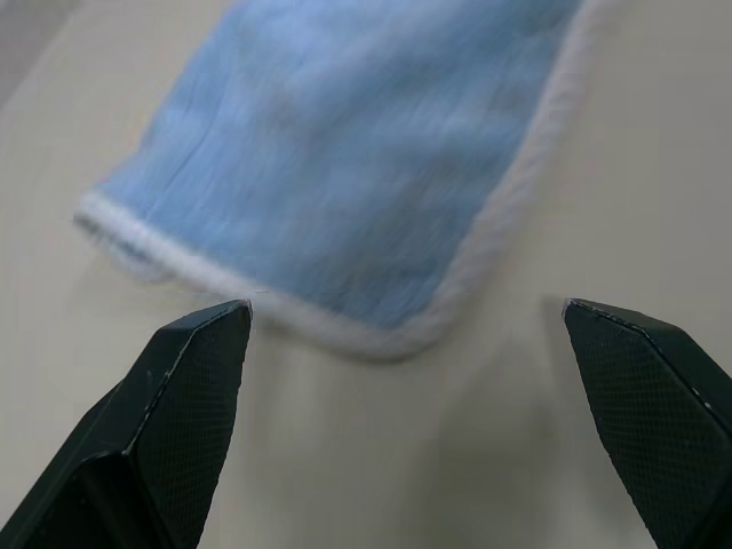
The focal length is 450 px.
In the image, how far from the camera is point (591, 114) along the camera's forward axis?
12.0cm

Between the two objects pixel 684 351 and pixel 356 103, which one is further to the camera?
pixel 356 103

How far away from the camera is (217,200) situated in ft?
0.533

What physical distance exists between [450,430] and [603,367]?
39 millimetres

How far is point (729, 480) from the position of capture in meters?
0.056

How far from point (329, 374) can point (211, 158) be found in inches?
3.74

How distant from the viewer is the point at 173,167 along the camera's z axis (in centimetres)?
17.0

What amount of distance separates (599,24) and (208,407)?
5.51 inches

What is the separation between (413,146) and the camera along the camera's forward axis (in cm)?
13.5

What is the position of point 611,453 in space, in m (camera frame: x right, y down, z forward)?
(0.045, 0.032, 0.082)

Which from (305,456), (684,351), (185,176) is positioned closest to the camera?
(684,351)

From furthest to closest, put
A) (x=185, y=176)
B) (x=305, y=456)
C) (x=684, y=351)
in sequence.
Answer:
(x=185, y=176)
(x=305, y=456)
(x=684, y=351)

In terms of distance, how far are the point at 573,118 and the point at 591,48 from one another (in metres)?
0.022

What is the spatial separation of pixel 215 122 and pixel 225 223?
0.043 m

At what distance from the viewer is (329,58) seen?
5.89 inches

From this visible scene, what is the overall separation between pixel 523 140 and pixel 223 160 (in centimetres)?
10.4

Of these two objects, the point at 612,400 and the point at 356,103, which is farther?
the point at 356,103

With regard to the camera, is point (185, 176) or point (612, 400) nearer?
point (612, 400)

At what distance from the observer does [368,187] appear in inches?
5.41

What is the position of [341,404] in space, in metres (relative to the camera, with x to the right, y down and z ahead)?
(-0.006, 0.034, 0.122)

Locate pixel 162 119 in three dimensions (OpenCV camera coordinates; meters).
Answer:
(-0.081, -0.064, 0.181)

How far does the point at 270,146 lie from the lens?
0.158 metres

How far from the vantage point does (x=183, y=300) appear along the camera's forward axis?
6.71 inches
